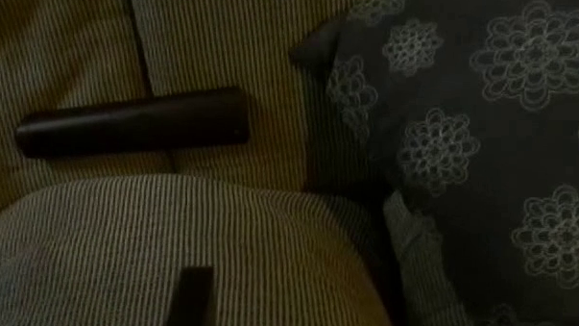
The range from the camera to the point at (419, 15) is 65.0 centimeters.
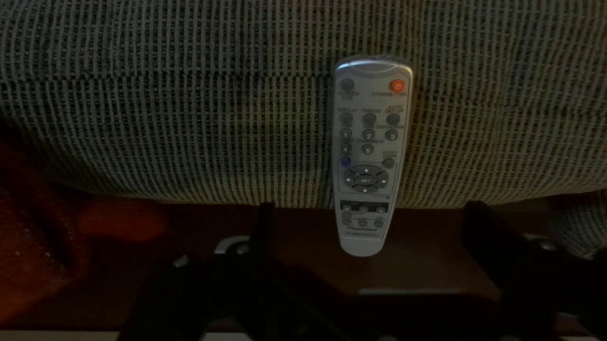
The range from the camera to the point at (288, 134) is 22.8 centimeters.
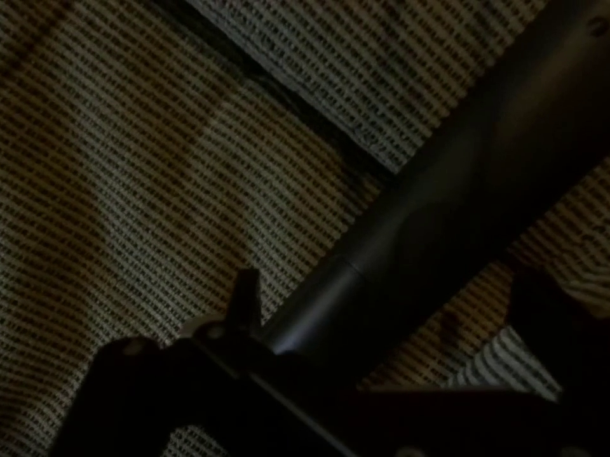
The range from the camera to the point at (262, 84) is 21.0 centimeters.
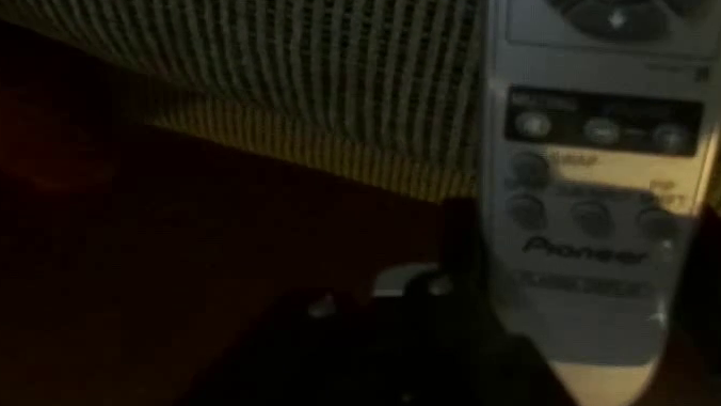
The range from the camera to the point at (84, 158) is 37.3 centimeters.
